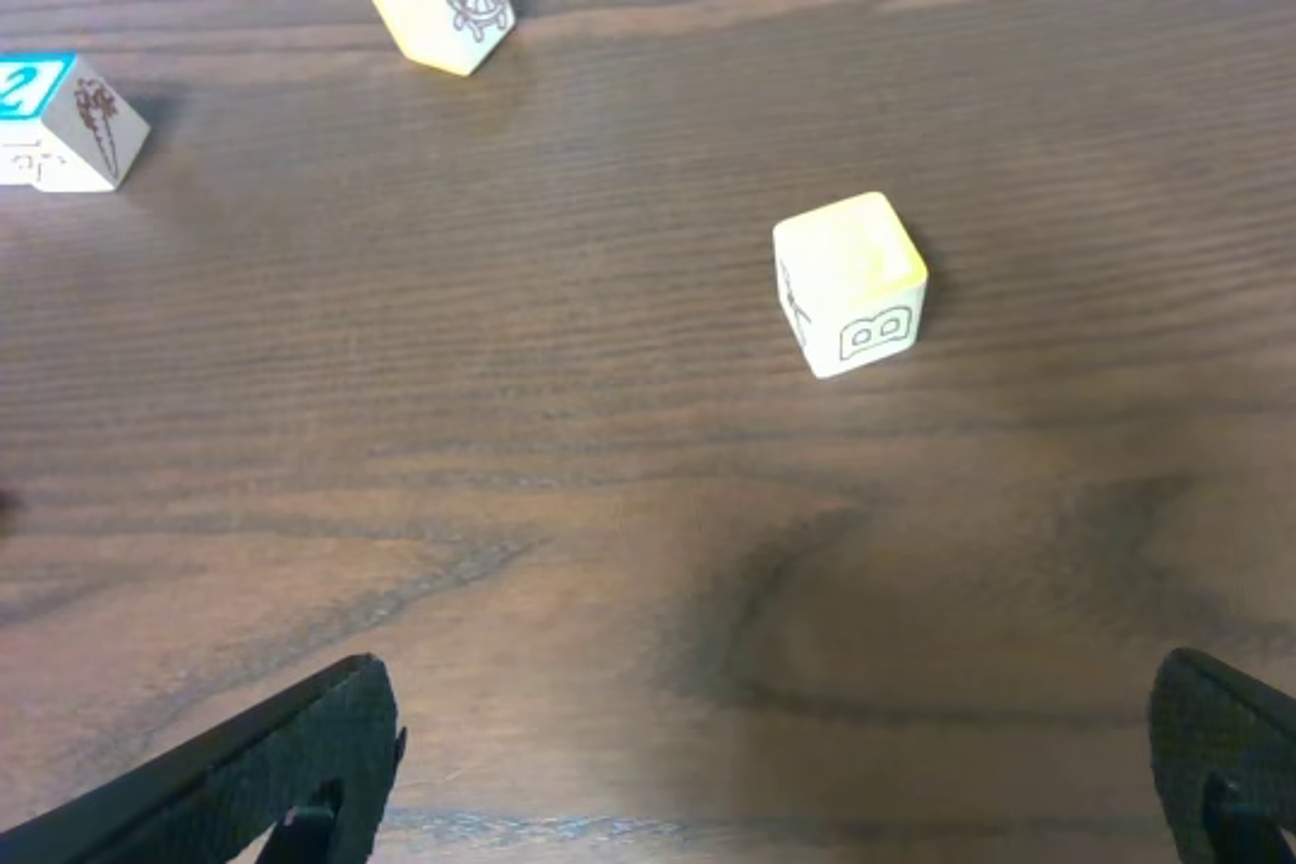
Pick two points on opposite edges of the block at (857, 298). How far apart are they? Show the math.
Physical size ~ 4.1 cm
Edge pixels: (825, 206), (879, 358)
Size in pixels = sqrt((879 - 825)**2 + (358 - 206)**2) = 161 px
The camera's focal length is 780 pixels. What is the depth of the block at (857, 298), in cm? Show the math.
Distance = focal length * physical size / size in pixels = 780 * 4.1 / 161 = 19.9 cm
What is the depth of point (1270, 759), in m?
0.072
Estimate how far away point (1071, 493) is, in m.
0.188
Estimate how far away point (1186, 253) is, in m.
0.216
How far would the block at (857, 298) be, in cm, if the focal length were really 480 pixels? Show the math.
Distance = focal length * physical size / size in pixels = 480 * 4.1 / 161 = 12.2 cm
